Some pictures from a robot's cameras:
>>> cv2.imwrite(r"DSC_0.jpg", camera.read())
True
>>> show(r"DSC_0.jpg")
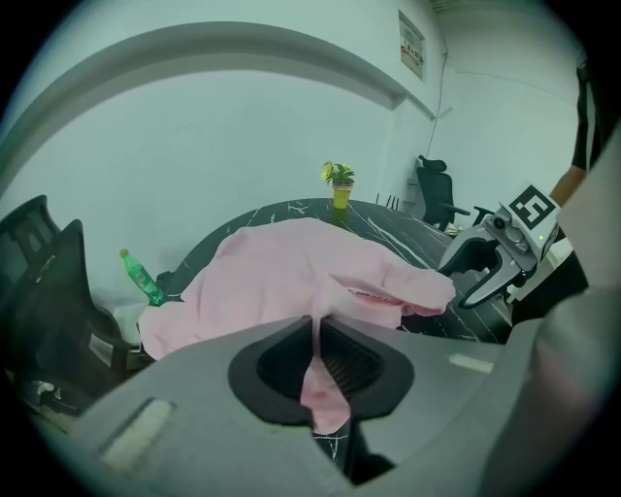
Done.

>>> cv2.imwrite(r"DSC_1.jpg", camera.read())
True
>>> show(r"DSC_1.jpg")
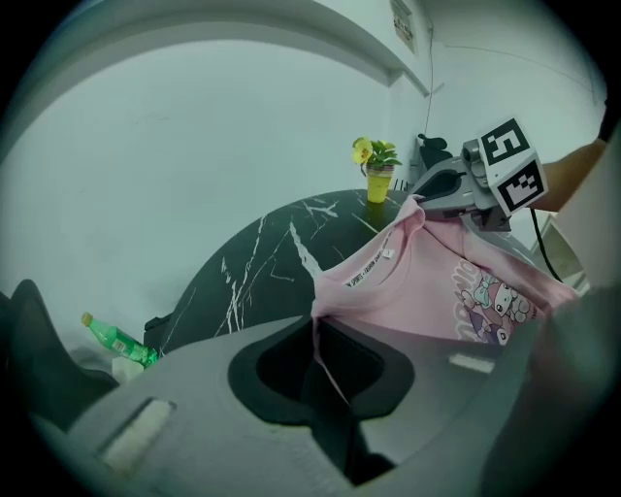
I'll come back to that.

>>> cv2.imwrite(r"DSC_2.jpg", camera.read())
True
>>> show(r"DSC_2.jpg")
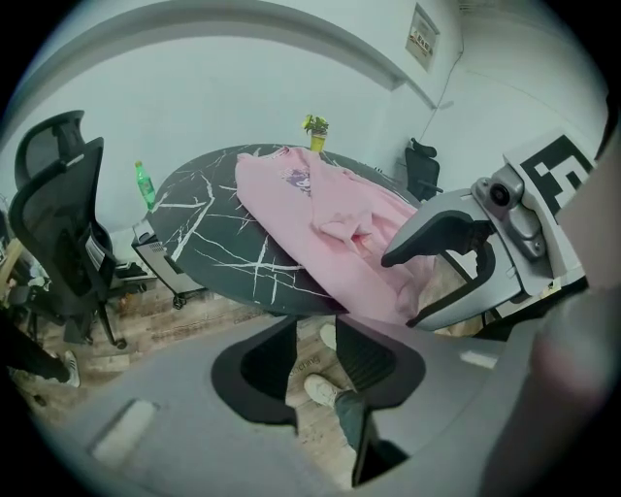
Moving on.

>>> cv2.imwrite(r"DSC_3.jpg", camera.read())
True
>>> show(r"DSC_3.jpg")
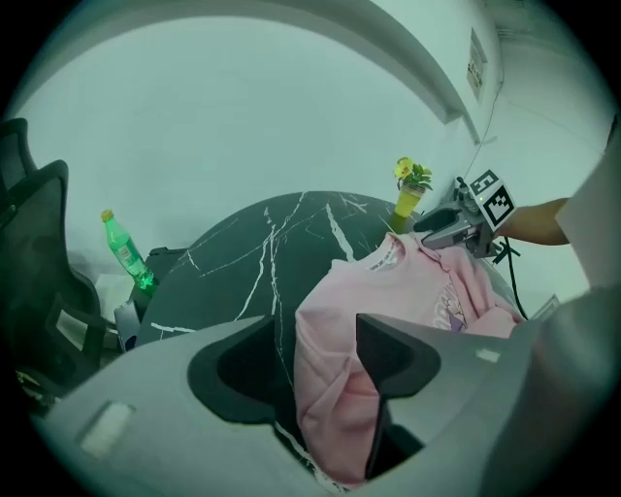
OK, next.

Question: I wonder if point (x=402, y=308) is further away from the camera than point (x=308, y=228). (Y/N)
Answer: N.

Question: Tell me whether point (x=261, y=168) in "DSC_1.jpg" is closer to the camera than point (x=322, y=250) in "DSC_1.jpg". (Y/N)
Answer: N.

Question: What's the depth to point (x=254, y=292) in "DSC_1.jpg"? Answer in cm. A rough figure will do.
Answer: 17 cm.

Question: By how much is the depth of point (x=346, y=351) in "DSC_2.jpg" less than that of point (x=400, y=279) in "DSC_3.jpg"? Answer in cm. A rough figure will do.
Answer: 6 cm.

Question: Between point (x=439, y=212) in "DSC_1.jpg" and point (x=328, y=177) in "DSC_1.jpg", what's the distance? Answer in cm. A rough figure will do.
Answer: 67 cm.

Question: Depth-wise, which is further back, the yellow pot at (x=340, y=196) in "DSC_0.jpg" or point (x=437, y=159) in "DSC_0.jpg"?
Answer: Point (x=437, y=159) in "DSC_0.jpg".

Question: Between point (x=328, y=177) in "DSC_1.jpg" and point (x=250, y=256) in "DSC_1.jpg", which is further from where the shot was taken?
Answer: Point (x=328, y=177) in "DSC_1.jpg".

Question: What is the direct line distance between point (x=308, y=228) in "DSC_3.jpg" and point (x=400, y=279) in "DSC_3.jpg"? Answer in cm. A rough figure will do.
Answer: 16 cm.

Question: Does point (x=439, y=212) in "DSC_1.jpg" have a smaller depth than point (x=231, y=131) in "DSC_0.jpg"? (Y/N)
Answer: Y.

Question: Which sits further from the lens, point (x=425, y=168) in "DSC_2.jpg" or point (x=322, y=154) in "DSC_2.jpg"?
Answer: Point (x=425, y=168) in "DSC_2.jpg".

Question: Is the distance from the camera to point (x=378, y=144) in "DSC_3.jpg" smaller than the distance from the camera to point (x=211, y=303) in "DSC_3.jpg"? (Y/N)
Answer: N.

